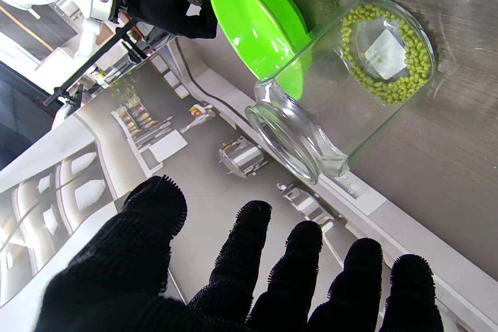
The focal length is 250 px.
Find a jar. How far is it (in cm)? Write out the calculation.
Location: (310, 135)
Edges: (306, 46), (382, 125)
Span in pixels = √((382 - 306)² + (125 - 46)²) = 110 px
Actual span ≈ 9.2 cm
Depth = focal length × actual span / span in pixels = 250 × 9.2 / 110 = 20.9 cm
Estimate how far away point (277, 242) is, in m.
0.527
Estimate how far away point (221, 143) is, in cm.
72.2
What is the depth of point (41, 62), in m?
2.864
